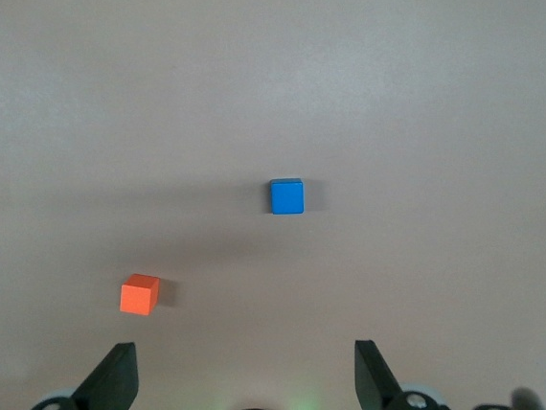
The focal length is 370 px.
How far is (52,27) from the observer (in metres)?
0.575

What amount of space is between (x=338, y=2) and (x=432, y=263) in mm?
455

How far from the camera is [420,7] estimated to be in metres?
0.564

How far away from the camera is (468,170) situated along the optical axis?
2.012 ft

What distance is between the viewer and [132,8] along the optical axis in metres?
0.569

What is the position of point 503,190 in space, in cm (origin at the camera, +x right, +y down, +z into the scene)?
(38.6, -2.5, 61.9)

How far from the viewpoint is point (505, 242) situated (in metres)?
0.637

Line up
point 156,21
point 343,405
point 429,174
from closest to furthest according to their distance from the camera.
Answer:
point 156,21, point 429,174, point 343,405

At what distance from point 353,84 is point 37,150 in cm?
53.1

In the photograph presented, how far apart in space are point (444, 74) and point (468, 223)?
0.251 m

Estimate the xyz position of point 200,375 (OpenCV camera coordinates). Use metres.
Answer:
(-0.138, 0.325, 0.699)

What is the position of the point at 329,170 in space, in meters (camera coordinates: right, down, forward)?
(0.094, -0.058, 0.616)

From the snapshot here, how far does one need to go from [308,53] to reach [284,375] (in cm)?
57.4

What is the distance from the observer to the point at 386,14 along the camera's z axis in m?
0.567

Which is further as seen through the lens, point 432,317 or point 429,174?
point 432,317

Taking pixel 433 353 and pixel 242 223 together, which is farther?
pixel 433 353

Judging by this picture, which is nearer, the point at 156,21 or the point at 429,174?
the point at 156,21

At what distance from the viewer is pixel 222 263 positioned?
2.139 feet

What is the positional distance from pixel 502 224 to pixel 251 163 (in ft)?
1.445

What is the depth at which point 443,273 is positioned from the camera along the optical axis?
2.133 ft

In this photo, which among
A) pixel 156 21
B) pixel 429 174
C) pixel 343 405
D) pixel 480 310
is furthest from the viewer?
pixel 343 405

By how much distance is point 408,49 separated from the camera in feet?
1.891

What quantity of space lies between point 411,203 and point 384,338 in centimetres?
25.6
